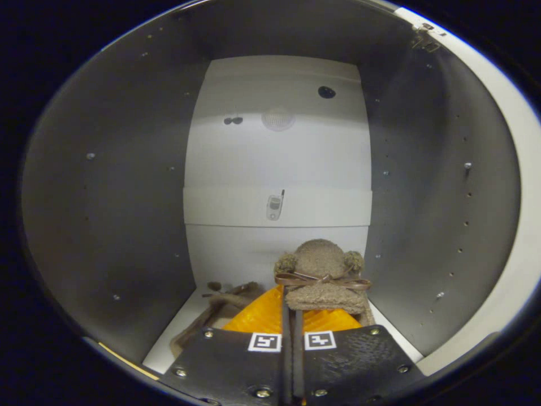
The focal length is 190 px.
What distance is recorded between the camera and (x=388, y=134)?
0.782ft

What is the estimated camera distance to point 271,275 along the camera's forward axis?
328mm

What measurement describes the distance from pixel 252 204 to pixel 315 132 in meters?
0.187

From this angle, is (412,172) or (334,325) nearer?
(334,325)

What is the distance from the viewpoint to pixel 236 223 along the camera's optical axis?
1.044ft

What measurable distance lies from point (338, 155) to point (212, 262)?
32.9 centimetres

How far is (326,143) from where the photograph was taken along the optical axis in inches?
12.18

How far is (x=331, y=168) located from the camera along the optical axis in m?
0.311

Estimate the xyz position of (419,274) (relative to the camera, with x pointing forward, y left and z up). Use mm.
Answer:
(158, -181, -102)

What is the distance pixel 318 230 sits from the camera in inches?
12.54

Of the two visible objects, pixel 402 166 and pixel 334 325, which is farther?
pixel 402 166

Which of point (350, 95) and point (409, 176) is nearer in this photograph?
point (409, 176)

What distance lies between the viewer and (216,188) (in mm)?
314

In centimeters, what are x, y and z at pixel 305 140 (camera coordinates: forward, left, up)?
(31.0, -6.0, 12.9)

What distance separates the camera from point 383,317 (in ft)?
0.677

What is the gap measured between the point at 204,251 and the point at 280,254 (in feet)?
0.473

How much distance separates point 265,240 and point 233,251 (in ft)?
0.213
